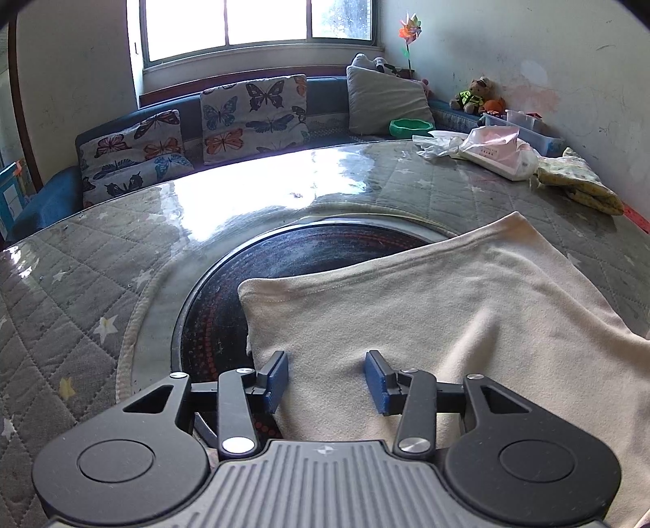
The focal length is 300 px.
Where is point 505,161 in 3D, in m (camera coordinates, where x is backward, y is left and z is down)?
(-0.386, -0.281, -0.195)

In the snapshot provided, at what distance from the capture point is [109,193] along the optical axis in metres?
1.129

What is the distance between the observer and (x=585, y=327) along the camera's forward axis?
0.560ft

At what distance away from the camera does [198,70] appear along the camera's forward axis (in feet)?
5.632

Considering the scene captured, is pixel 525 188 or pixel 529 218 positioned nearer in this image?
pixel 529 218

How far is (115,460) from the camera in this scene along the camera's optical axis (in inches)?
1.76

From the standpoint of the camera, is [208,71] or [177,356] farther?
[208,71]

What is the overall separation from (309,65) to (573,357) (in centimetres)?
270.4

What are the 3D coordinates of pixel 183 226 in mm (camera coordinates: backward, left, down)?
(-298, 155, -64)

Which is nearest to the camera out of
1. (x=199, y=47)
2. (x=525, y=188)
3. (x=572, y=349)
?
(x=572, y=349)

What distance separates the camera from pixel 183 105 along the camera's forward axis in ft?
4.316

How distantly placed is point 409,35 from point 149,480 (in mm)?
2497

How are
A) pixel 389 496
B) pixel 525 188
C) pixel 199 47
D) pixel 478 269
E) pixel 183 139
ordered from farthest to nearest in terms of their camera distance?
pixel 199 47 > pixel 183 139 > pixel 525 188 > pixel 478 269 > pixel 389 496

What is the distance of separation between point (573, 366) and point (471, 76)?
2.216 meters

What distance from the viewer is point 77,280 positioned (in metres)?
0.235

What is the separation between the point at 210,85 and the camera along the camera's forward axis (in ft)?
5.284

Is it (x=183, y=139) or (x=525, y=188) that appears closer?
(x=525, y=188)

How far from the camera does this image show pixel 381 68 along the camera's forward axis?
5.456 ft

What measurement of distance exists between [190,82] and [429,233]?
2078mm

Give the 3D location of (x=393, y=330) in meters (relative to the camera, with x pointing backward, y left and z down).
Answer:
(-0.191, -0.043, 0.029)

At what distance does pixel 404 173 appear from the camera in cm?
39.3

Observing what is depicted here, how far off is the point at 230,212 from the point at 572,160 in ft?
2.134

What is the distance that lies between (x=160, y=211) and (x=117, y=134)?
1.427m
